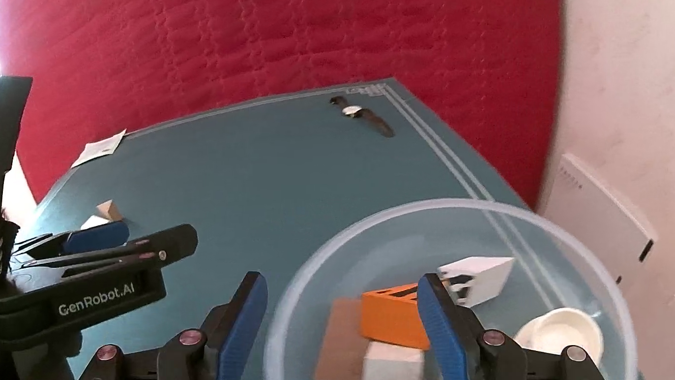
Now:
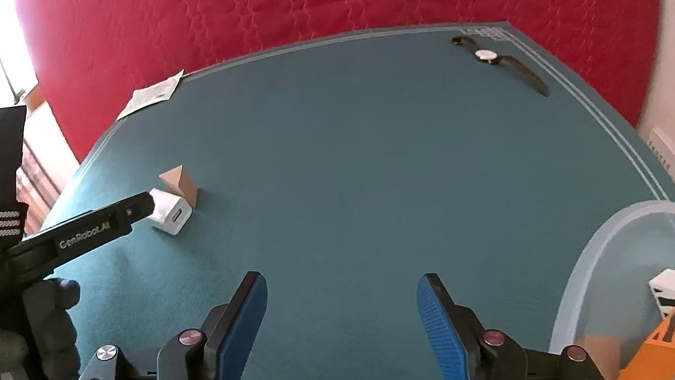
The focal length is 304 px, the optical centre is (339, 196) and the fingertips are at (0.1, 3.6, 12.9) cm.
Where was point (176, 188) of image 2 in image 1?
[106, 214]
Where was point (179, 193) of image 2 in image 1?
[108, 218]
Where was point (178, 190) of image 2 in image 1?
[108, 216]
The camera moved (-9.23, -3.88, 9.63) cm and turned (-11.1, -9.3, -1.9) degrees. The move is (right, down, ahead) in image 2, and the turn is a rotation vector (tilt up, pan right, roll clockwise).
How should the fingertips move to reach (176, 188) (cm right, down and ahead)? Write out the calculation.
In image 1: (106, 214)
Lens distortion: too large to triangulate
Estimated depth ~ 22.6 cm
Right of the camera ~ -13.5 cm
Down from the camera ~ -0.6 cm
From the fingertips = (right, down, depth) - fingertips = (-13.5, -0.6, 22.6) - (0.1, 3.6, 12.9) = (-13.6, -4.2, 9.7) cm
Between the fingers? no
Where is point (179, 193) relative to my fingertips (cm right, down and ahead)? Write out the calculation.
In image 1: (108, 218)
Lens distortion: too large to triangulate
Estimated depth ~ 22.9 cm
Right of the camera ~ -13.4 cm
Down from the camera ~ -0.2 cm
From the fingertips = (right, down, depth) - fingertips = (-13.4, -0.2, 22.9) - (0.1, 3.6, 12.9) = (-13.5, -3.8, 10.0) cm
Between the fingers? no
